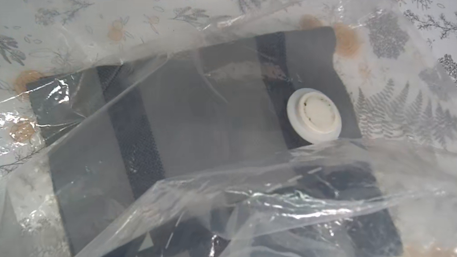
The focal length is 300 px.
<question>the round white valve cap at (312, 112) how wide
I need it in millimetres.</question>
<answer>Around 55 millimetres across.</answer>
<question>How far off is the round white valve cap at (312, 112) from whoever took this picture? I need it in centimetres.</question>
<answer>Estimated at 30.9 centimetres.</answer>
